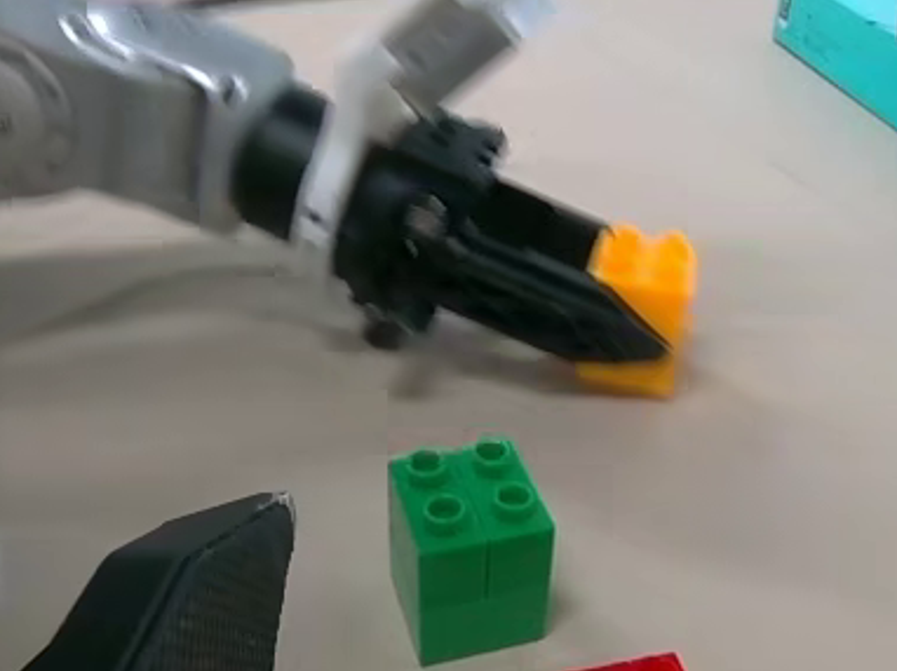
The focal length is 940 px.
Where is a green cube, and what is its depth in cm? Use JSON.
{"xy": [473, 526], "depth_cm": 19.2}
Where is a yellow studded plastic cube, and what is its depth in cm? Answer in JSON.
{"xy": [649, 268], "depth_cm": 28.0}
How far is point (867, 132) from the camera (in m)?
0.505
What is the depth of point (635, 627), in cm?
21.9
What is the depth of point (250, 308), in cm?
31.6
